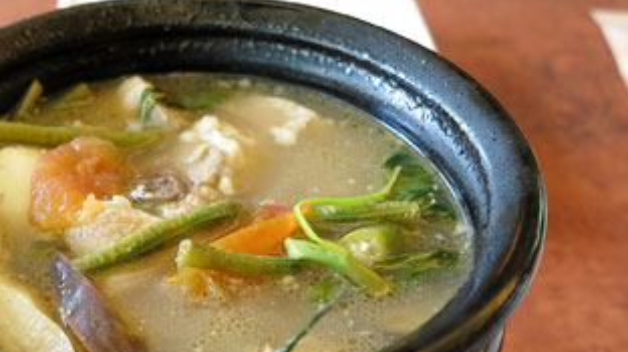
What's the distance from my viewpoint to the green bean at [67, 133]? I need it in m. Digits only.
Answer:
0.52
